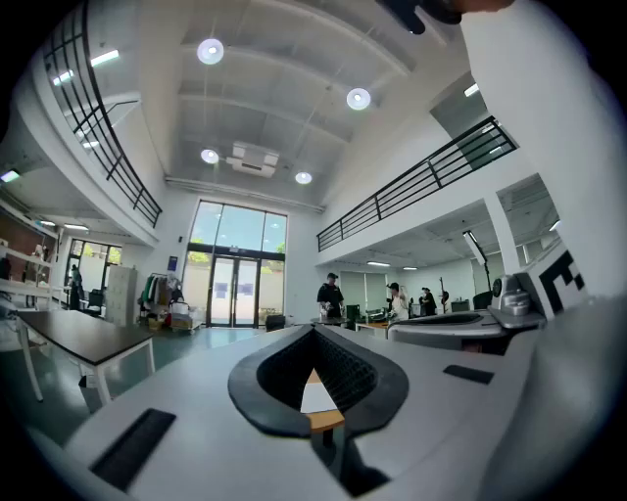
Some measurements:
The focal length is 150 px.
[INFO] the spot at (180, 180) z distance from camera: 11.2 feet
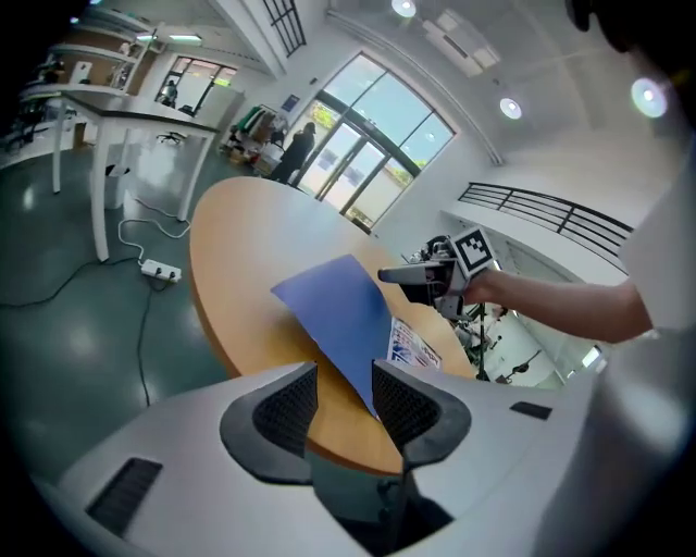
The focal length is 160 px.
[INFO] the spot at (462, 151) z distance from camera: 10.0 feet
